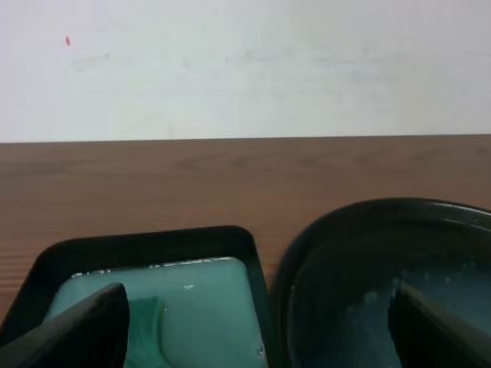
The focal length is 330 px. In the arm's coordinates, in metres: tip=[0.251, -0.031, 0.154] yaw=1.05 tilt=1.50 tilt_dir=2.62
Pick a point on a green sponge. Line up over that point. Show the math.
Green sponge: at (140, 351)
Where the gripper would land: below the image
Offset right in the image ≈ -0.076 m
Offset up in the image ≈ 0.073 m
Image right, in the arm's axes = (cos(yaw), sin(yaw)) = (cos(1.05), sin(1.05)) = (0.498, 0.867)
Image up, in the arm's axes = (-sin(yaw), cos(yaw)) = (-0.867, 0.498)
Move = offset right * image right + offset up * image up = -0.076 * (0.498, 0.867) + 0.073 * (-0.867, 0.498) = (-0.101, -0.030) m
Target = tip + move = (0.251, -0.031) + (-0.101, -0.030) = (0.150, -0.061) m
Distance to move = sqrt((-0.101)^2 + (-0.030)^2) = 0.105 m
Lined up before moving (within 0.02 m)? 0.105 >= 0.02, so no
